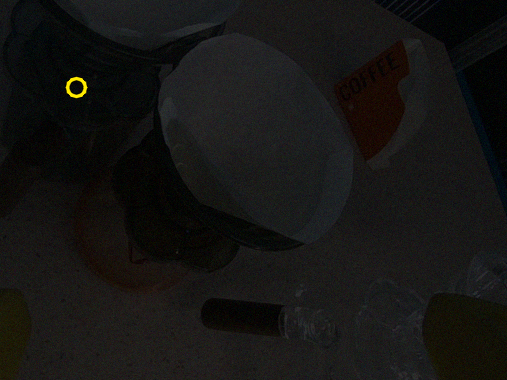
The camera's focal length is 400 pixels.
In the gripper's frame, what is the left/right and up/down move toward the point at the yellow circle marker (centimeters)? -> 8.6 centimeters to the left, 1.0 centimeters up
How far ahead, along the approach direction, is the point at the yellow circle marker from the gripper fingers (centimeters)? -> 15.5 centimeters
